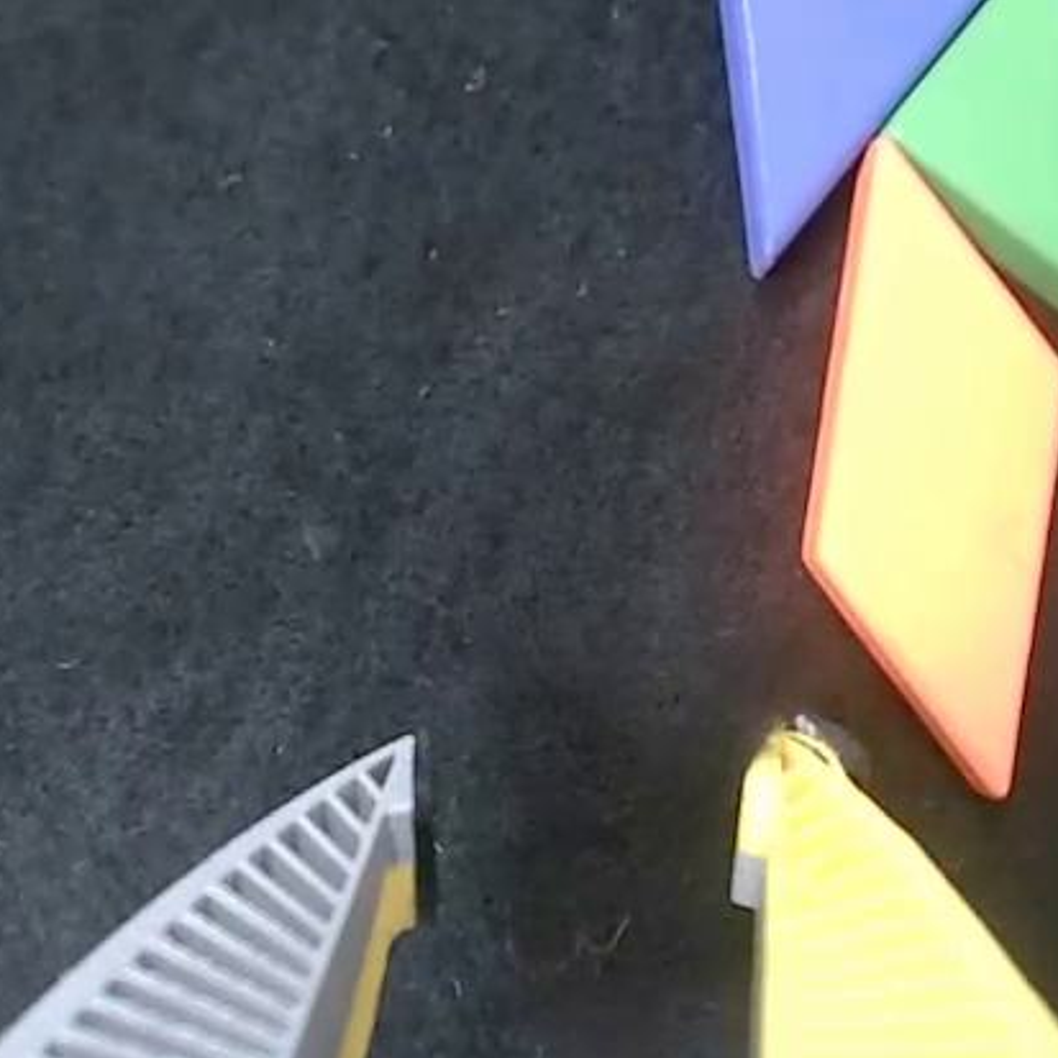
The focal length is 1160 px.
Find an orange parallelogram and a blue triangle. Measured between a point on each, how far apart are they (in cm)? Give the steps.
Orange parallelogram: pixel (944, 400), depth ≈ 12.9 cm
Blue triangle: pixel (818, 67), depth ≈ 13.0 cm
Difference across the image ≈ 4.0 cm
Depth difference = 13.0 - 12.9 = 0.1 cm
Distance = sqrt(difference across the image^2 + depth difference^2) = sqrt(4.0^2 + 0.1^2) = 4.0 cm
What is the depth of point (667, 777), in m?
0.14
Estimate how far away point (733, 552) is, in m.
0.14
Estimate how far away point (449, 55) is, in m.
0.14
